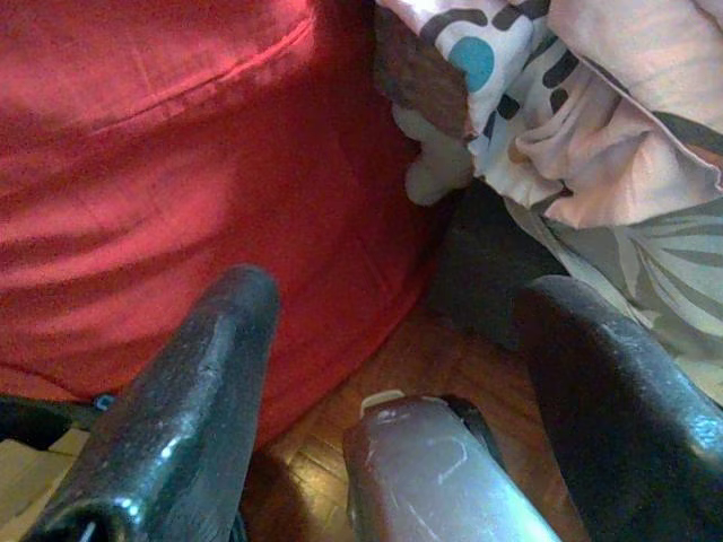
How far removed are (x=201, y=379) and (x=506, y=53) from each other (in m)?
0.225

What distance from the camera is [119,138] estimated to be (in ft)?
0.584

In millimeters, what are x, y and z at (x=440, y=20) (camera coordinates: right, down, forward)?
(39, -125, 225)

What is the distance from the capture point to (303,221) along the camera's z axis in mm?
338

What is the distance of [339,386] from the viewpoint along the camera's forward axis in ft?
1.884

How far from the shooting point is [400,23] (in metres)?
0.240

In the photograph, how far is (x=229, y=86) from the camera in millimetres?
208

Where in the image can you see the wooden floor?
[424,356]

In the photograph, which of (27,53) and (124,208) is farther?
(124,208)

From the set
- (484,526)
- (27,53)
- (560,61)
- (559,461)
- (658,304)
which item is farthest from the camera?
(658,304)

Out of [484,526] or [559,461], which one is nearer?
[559,461]

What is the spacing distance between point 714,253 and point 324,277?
0.928ft

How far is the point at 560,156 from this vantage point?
0.841 feet

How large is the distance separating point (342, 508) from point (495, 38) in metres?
0.499

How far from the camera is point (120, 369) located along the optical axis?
28.3 centimetres

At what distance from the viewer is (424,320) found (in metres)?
0.614

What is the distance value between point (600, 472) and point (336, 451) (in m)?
0.514

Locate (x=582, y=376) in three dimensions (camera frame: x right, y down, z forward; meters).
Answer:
(0.037, 0.018, 0.076)
